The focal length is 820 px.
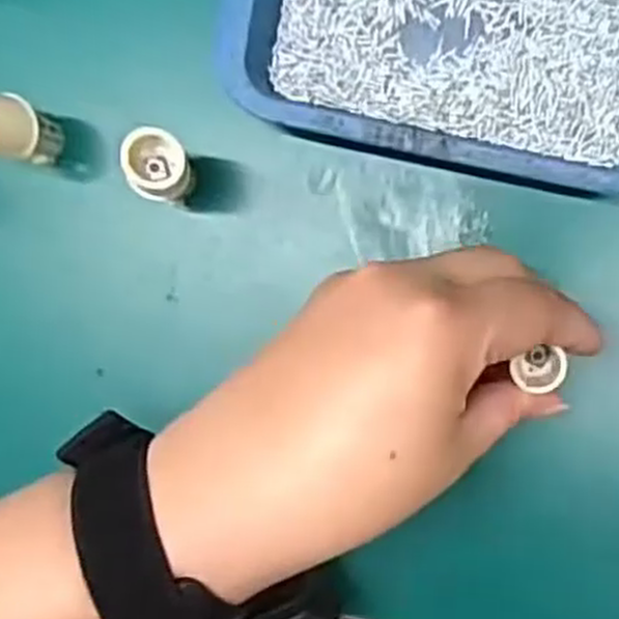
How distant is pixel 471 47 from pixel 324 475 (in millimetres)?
163

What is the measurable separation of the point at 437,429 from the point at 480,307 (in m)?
0.04

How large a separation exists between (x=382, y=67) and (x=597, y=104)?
0.251ft

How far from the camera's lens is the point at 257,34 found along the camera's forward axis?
0.30 m

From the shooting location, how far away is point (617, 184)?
27.1 centimetres

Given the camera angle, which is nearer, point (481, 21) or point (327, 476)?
point (327, 476)

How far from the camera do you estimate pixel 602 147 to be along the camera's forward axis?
11.14 inches

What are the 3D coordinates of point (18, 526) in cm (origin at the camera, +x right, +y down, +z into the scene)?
(-7.7, 6.0, 23.8)

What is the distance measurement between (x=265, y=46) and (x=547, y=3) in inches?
3.85

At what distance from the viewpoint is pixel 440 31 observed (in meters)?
0.30

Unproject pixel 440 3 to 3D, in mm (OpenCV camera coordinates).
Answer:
(48, -105, 298)

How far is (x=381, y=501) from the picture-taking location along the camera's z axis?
230 mm

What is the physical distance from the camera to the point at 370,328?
0.22 meters

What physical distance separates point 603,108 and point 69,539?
21.9 centimetres

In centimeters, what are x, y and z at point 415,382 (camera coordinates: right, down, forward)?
(3.0, 2.0, 22.2)

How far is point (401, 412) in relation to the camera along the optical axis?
223 millimetres

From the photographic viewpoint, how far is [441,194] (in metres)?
0.30

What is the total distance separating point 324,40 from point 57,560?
191 millimetres

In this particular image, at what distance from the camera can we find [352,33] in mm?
304

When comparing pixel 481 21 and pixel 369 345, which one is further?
pixel 481 21

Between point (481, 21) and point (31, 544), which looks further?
point (481, 21)
